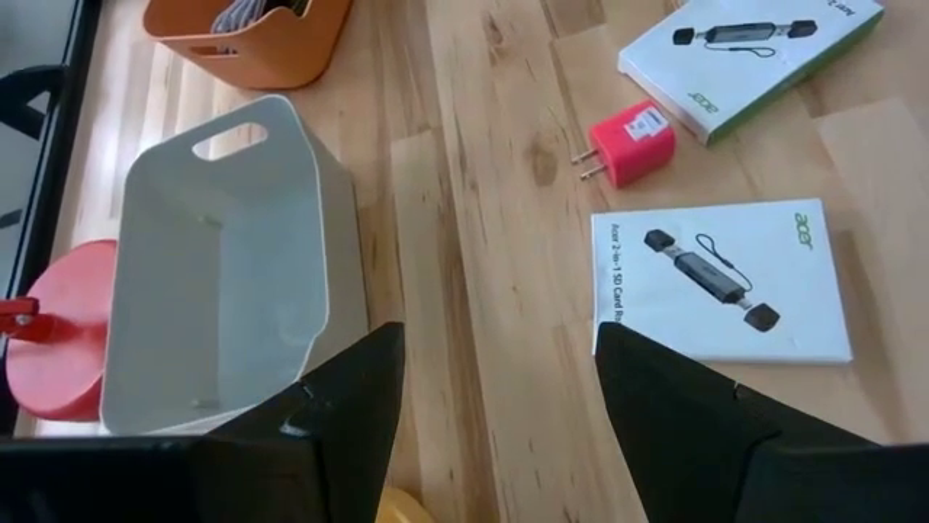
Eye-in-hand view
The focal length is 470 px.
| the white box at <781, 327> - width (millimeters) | 83 |
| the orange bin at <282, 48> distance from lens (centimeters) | 37 |
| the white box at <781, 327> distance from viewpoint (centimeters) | 23 |
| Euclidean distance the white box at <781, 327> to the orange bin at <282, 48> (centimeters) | 39 |
